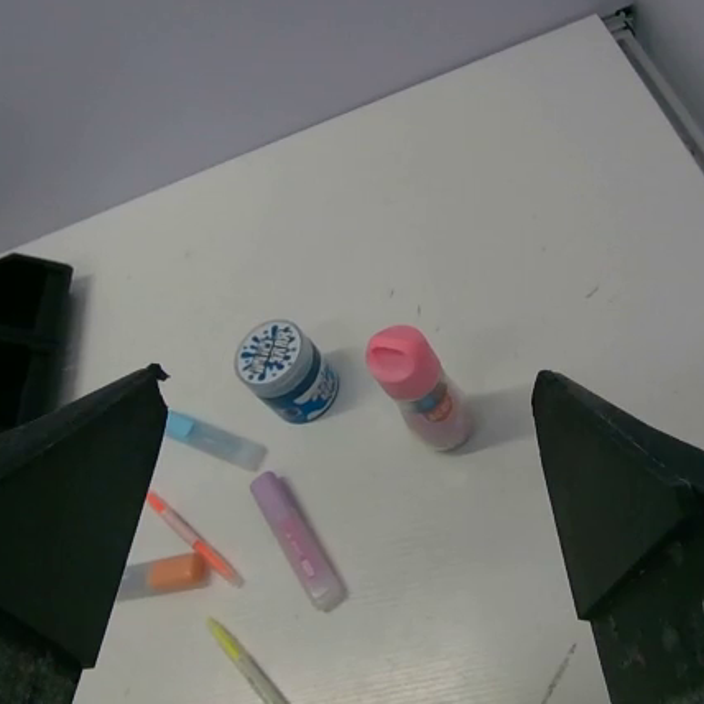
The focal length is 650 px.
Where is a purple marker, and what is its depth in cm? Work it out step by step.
Position in the image: (270, 490)
Edge pixels: (261, 476), (334, 605)
Apparent size = sqrt((334 - 261)**2 + (605 - 476)**2) = 148 px
True size ~ 11.5 cm
Depth = focal length * true size / apparent size = 650 * 11.5 / 148 = 50.5 cm
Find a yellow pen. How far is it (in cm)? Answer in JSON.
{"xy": [245, 663], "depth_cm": 45.6}
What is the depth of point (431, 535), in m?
0.46
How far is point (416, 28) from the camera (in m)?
0.72
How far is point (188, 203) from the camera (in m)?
0.81
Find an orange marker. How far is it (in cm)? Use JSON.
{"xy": [171, 518], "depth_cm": 54.6}
